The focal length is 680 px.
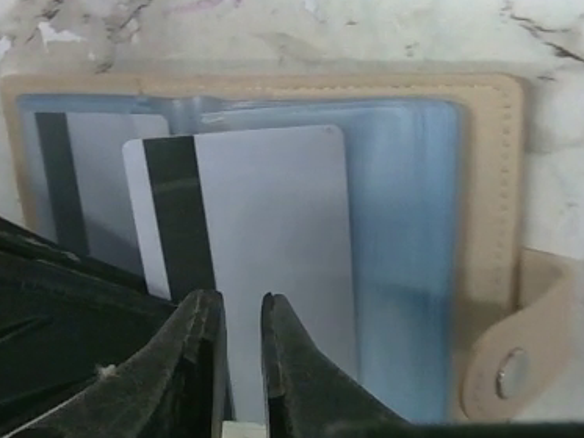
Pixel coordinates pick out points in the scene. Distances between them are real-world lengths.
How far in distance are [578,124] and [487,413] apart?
0.223ft

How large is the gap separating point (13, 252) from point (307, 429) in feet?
0.378

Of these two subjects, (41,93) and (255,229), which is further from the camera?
(41,93)

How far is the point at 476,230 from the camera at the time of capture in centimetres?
16.4

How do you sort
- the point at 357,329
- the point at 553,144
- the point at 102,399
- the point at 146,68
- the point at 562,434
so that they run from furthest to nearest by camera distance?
the point at 146,68
the point at 357,329
the point at 553,144
the point at 102,399
the point at 562,434

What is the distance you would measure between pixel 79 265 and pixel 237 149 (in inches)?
1.99

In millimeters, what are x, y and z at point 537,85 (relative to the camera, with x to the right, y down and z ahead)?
(54, -30, 152)

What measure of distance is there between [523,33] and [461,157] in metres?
0.030

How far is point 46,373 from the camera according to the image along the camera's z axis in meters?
0.171

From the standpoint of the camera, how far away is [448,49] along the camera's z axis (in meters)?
0.159

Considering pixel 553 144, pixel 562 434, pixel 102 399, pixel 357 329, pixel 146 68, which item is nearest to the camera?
pixel 562 434

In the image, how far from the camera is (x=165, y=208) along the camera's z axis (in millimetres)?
188

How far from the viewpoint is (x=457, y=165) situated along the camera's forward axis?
159mm

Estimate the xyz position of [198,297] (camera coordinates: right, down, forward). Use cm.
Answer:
(-1.9, 1.6, 13.8)

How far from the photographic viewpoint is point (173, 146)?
0.183 metres

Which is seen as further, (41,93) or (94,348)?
(41,93)

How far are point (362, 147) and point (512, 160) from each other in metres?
0.035

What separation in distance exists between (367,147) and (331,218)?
2.0cm

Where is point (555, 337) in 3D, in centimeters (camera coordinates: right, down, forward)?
(6.0, 2.7, 15.8)

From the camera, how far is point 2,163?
0.236m

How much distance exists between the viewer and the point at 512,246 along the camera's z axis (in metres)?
0.161

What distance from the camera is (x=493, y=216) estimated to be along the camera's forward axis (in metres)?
0.162
